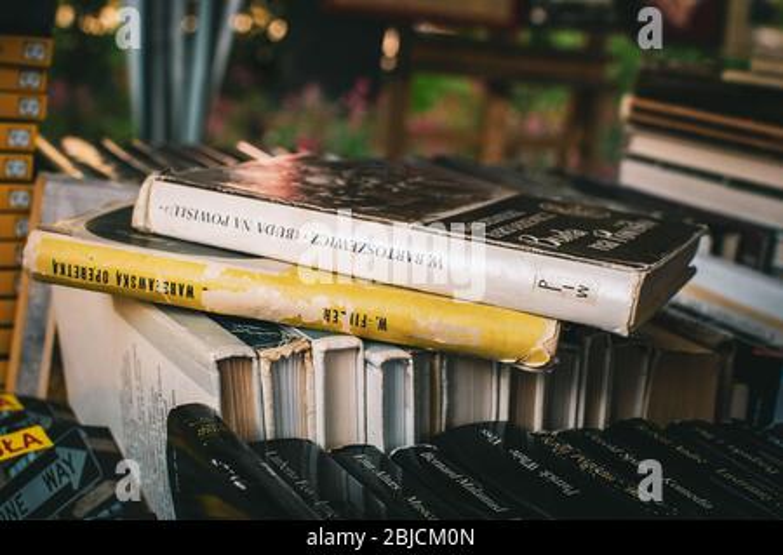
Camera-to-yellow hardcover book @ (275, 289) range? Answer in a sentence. That's 489 millimeters.
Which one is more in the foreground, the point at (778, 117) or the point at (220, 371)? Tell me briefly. the point at (220, 371)
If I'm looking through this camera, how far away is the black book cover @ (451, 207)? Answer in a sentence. The depth is 524 millimeters.
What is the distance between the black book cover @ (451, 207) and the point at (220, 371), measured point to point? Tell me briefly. roughly 115 millimeters
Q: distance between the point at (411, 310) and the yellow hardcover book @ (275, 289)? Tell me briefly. roughly 48 millimeters
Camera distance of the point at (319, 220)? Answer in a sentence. Its depth is about 497 millimeters.
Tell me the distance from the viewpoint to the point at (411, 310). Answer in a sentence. It's roughly 480 millimeters from the lens.
